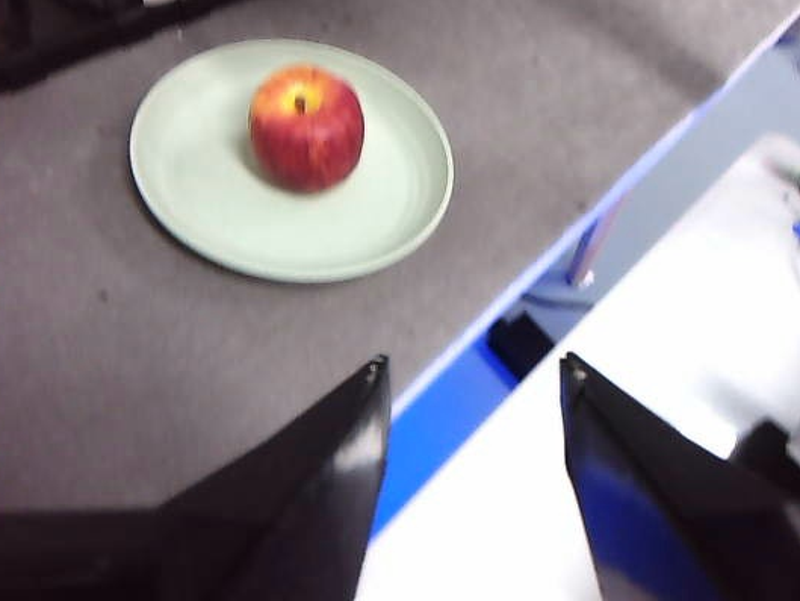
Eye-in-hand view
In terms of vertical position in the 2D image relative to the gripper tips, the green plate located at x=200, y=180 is further up.
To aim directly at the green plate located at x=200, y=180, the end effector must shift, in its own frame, down.
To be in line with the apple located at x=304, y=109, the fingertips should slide 10.1 cm left.
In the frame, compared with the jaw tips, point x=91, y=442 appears lower.
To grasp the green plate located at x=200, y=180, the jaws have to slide left.
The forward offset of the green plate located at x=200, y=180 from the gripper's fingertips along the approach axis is 30.0 cm.
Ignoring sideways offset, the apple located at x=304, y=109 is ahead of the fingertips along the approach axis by 29.4 cm.
